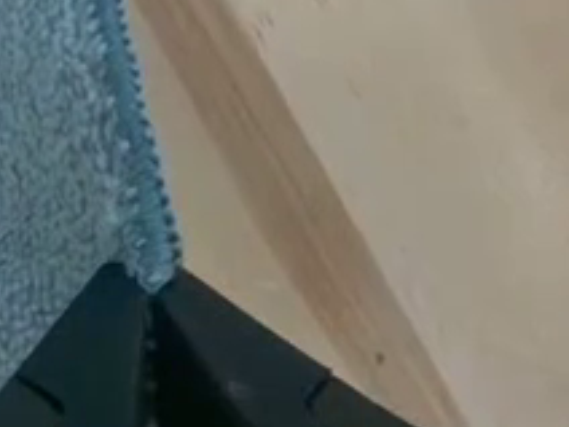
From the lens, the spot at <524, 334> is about 22 cm away.
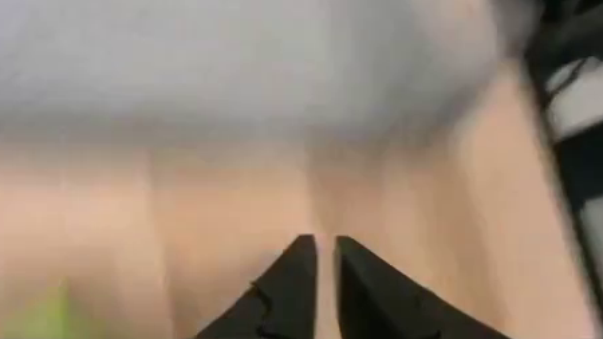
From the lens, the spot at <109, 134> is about 11 cm away.
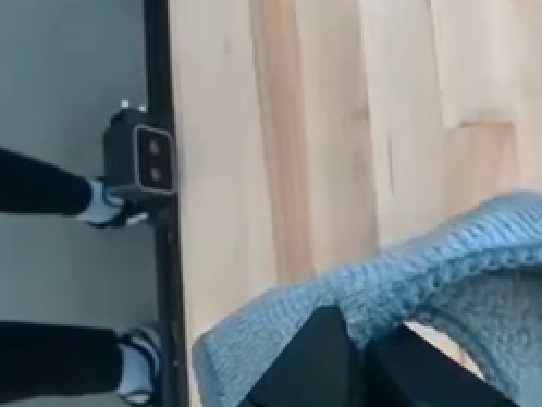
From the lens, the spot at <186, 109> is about 51 cm away.
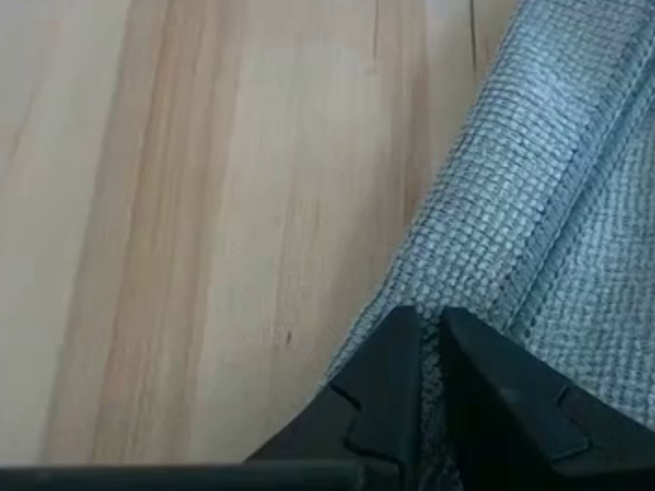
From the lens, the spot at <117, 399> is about 11 cm away.
